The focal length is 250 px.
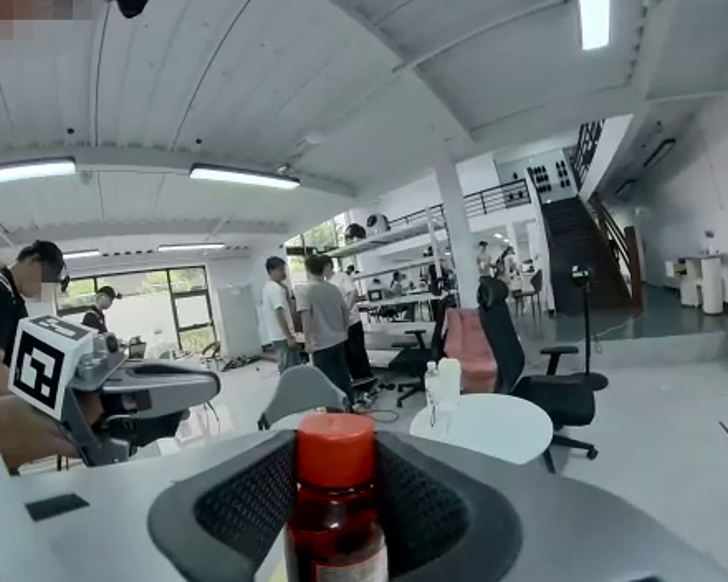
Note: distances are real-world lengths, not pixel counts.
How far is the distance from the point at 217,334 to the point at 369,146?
5353 millimetres

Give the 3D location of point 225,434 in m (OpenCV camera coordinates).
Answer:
(-1.534, 1.607, 2.288)

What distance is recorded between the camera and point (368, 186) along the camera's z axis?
13.006 feet

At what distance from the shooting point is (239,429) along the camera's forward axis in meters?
2.401

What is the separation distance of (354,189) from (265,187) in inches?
57.20

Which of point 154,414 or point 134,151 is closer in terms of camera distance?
point 154,414

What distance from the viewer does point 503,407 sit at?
889 millimetres

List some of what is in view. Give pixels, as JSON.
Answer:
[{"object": "small bottle", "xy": [336, 549]}]

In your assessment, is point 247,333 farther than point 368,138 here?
Yes

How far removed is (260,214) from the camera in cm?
443.8

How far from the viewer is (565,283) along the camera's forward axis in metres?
3.955

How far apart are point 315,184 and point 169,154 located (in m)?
1.957

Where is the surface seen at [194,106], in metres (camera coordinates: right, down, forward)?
(-1.349, -1.584, 1.570)

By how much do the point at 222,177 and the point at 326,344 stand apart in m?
1.967

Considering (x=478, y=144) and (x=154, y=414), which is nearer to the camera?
(x=154, y=414)

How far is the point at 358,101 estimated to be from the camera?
2.095 meters

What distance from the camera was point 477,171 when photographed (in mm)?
8213

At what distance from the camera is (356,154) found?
309.2 centimetres
